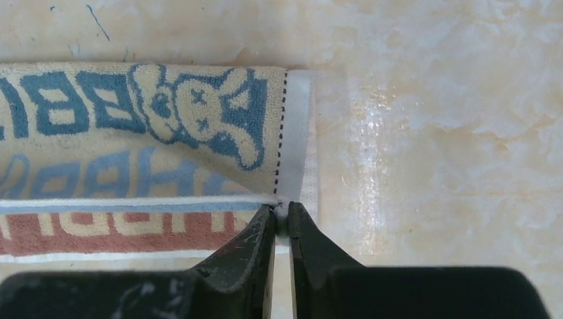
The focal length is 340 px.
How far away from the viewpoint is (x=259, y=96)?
197 mm

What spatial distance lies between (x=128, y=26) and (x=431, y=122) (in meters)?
0.20

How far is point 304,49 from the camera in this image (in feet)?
0.67

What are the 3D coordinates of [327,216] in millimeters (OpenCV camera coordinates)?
(31, 38, 222)

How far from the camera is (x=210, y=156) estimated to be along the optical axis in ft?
0.69

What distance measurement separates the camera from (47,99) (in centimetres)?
21.2

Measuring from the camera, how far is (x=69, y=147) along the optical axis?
219 millimetres

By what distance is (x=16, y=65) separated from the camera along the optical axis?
0.21m

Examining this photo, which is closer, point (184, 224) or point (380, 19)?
point (380, 19)

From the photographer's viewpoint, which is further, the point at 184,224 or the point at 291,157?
the point at 184,224

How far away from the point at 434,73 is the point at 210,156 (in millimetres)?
147

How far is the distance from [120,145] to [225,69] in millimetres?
83

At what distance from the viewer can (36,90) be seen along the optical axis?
21.0 centimetres

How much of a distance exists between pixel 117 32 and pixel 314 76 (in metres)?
0.12

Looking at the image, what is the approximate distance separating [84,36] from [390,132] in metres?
0.20

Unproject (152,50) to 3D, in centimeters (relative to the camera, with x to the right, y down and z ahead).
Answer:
(-8.0, -6.8, 21.1)

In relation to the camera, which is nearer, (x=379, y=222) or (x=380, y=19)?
(x=380, y=19)

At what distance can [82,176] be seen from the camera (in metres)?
0.22

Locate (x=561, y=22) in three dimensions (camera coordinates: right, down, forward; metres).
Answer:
(0.167, -0.082, 0.192)

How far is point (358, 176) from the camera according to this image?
0.22 m

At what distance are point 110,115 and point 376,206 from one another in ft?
0.59
